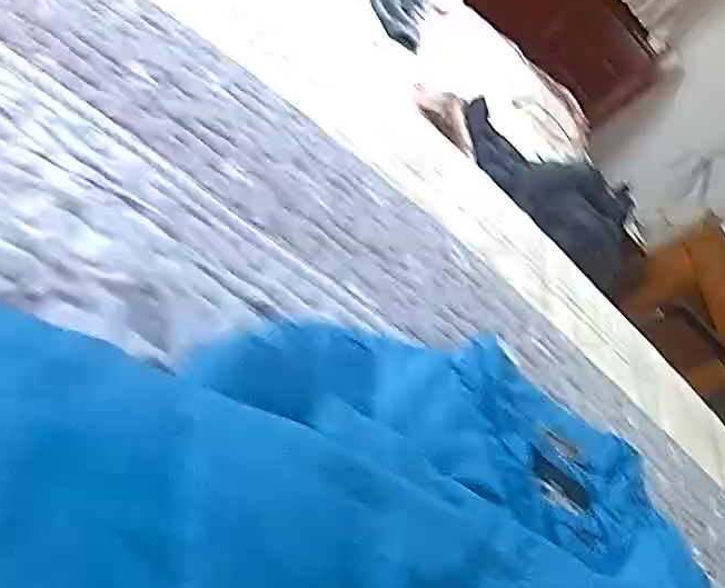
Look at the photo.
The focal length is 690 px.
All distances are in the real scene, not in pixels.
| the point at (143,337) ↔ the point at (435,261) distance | 9.5 inches |
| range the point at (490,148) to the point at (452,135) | 2.9 inches |
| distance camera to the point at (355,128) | 19.3 inches |
